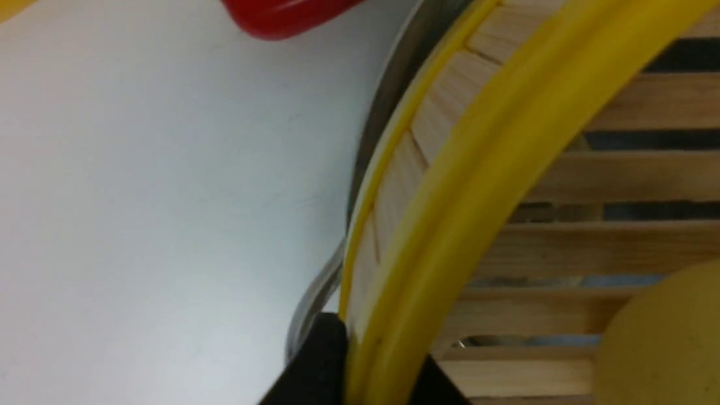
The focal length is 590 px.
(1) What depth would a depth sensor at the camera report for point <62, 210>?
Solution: About 265 mm.
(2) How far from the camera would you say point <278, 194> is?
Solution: 275 mm from the camera.
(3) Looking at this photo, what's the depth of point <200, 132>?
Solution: About 268 mm from the camera.
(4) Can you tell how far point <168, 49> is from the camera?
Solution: 263 mm from the camera.
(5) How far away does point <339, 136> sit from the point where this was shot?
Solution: That's 276 mm.
